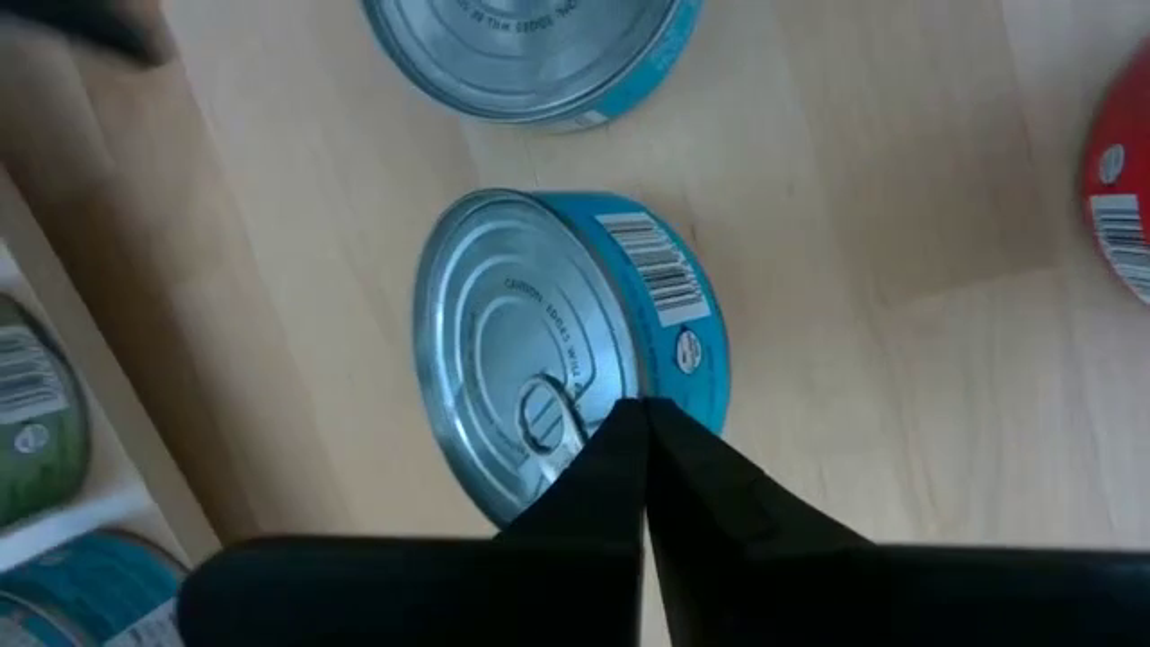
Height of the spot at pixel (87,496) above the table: 4.2 centimeters
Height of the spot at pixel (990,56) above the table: 0.0 centimeters
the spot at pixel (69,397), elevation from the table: 4.8 centimeters
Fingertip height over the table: 6.8 centimeters
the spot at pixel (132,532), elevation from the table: 4.3 centimeters
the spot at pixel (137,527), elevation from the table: 4.3 centimeters
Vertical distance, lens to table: 17.0 centimeters
